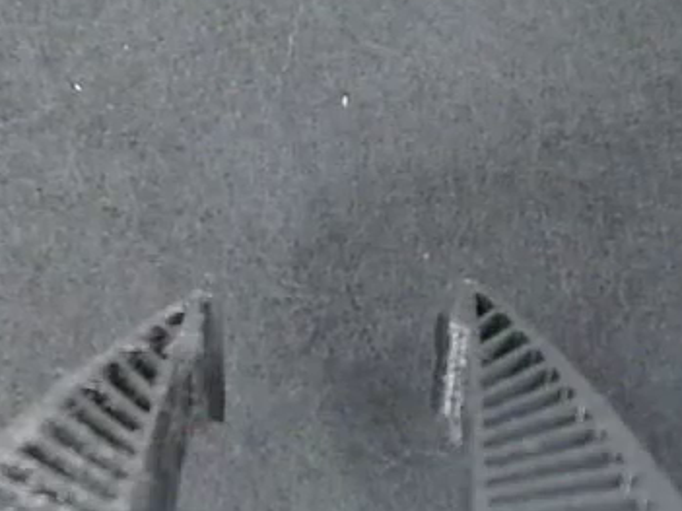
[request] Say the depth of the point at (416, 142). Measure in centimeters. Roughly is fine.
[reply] around 16 cm
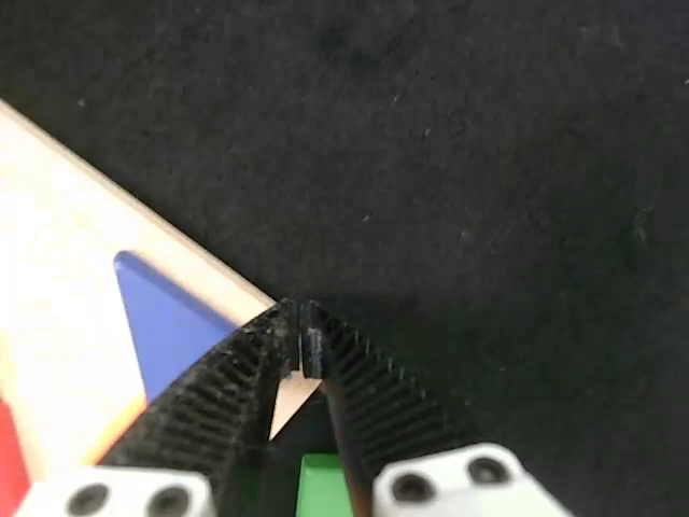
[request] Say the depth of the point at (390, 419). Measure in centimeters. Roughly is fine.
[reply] around 9 cm
